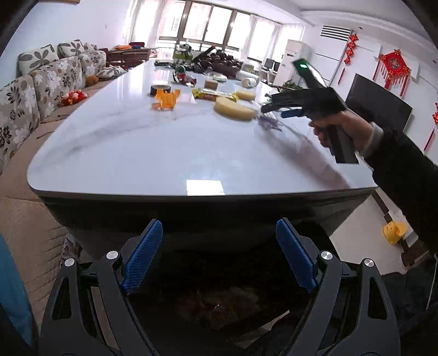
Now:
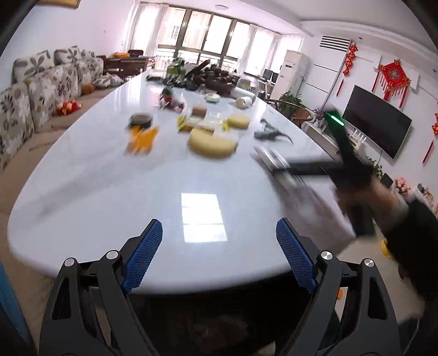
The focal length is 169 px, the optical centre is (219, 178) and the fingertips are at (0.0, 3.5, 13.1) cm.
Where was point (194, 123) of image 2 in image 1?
[208, 93]
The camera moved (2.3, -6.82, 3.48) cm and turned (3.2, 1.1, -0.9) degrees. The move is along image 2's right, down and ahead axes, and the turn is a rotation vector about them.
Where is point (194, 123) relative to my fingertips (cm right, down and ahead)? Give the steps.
In image 1: (208, 93)
Lens distortion: too large to triangulate
Depth by eye: about 34.3 cm
Right of the camera: about -5.3 cm
Down from the camera: about -11.7 cm
From the fingertips = (right, down, depth) - fingertips = (-5.3, -11.7, 34.3) - (0.0, 3.5, 13.1) = (-5.3, -15.2, 21.2) cm
Is that point where the fingertips would close? no
